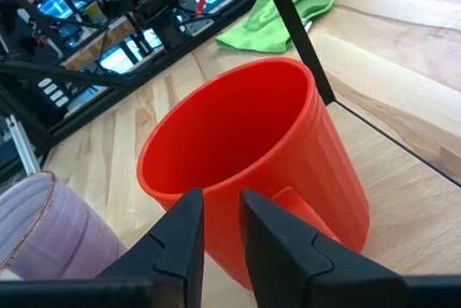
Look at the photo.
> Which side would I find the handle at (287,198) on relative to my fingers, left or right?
right
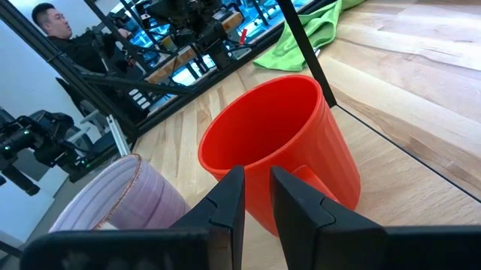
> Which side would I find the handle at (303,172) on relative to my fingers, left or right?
right
